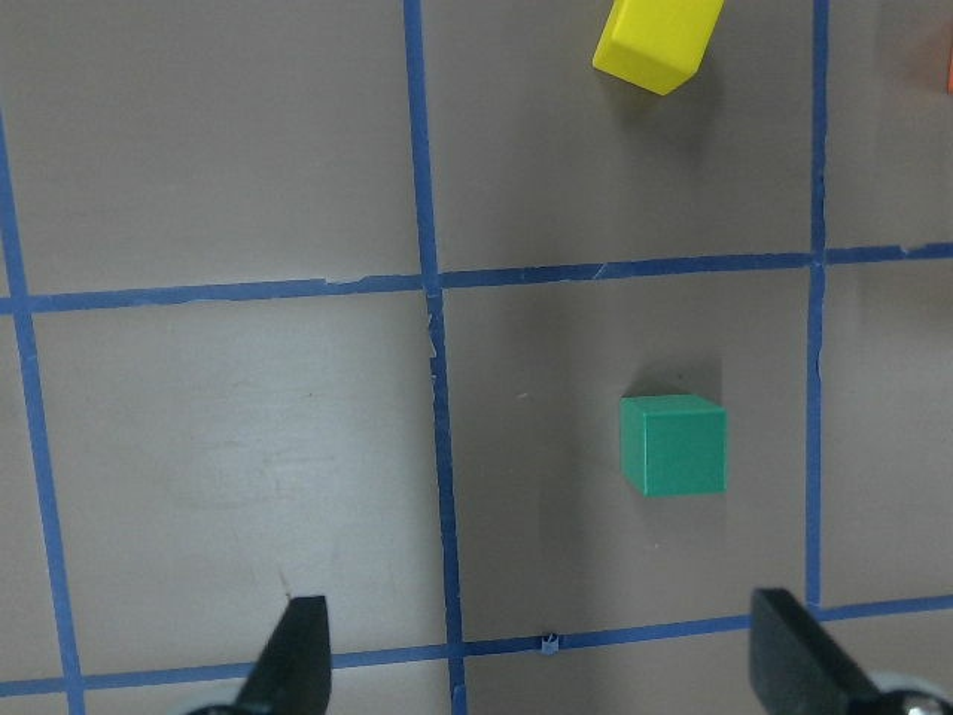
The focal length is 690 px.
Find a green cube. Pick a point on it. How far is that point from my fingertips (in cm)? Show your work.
Where the fingertips would meet: at (534, 607), depth ≈ 16.0 cm
Green cube: at (673, 432), depth ≈ 38.9 cm
Forward = object depth − fingertip depth = 38.9 − 16.0 = 22.9 cm
Right of the fingertips ≈ 9.6 cm
Down from the fingertips ≈ -1.7 cm
Distance = √(forward² + right² + down²) = √(22.9² + 9.6² + (-1.7)²) = 24.9 cm
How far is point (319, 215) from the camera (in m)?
0.407
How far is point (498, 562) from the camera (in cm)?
44.4
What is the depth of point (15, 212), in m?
0.394
